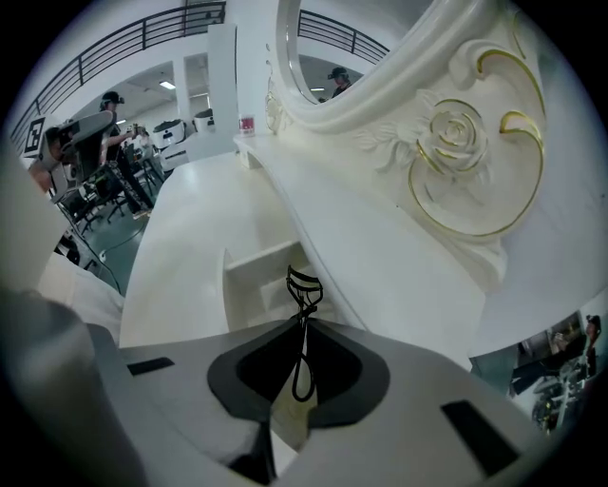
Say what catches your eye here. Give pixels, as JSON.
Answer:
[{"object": "black eyelash curler", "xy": [304, 292]}]

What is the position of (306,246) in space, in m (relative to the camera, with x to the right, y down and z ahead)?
(0.001, 0.001, 0.118)

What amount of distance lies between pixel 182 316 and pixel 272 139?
1.646ft

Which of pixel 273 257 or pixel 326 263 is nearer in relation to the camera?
pixel 326 263

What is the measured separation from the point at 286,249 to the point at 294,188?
8.5 centimetres

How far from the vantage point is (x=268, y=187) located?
0.333 m

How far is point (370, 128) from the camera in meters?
0.144

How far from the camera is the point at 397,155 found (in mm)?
132

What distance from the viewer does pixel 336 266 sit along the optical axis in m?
0.102

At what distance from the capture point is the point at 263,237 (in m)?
0.228

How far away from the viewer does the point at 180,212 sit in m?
0.259

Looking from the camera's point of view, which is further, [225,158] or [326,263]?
[225,158]

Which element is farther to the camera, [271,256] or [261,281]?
[261,281]

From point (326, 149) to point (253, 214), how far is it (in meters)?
0.185

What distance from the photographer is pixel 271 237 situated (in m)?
0.229

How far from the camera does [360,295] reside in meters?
0.088

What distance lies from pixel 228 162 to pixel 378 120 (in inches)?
20.86

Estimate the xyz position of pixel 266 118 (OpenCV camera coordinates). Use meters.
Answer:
(-0.134, -0.442, 0.389)
